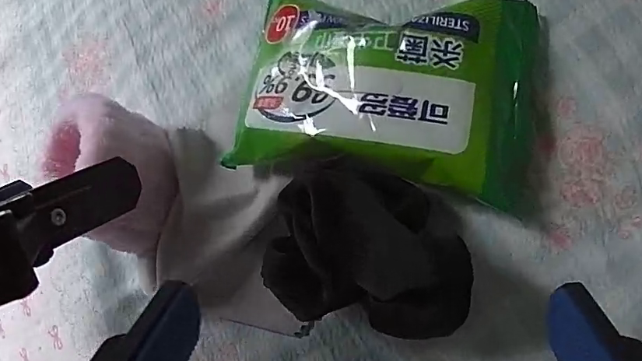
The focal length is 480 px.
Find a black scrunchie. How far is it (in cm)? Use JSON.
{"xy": [358, 244], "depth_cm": 13.3}
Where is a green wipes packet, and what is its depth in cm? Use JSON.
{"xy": [431, 96], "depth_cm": 14.5}
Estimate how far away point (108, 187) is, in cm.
13.7
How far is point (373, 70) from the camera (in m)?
0.150
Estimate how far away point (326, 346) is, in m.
0.175
